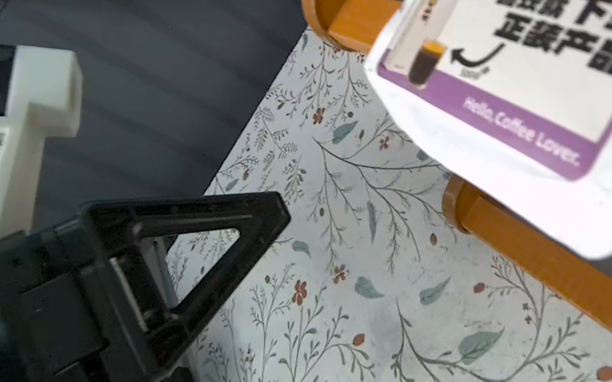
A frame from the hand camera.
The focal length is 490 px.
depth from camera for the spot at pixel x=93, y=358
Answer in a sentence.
Measured from the camera, the spot at pixel x=93, y=358 is 187 mm away.
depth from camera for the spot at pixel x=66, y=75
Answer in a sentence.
Measured from the camera, the spot at pixel x=66, y=75 is 231 mm away.
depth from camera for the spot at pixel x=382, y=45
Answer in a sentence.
Measured from the camera, the spot at pixel x=382, y=45 is 142 mm away.
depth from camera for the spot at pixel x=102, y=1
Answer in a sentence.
Measured from the camera, the spot at pixel x=102, y=1 is 552 mm away.
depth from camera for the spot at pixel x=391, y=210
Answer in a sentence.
Measured from the camera, the spot at pixel x=391, y=210 is 365 mm away.
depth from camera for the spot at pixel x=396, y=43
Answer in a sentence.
Measured from the camera, the spot at pixel x=396, y=43 is 137 mm away.
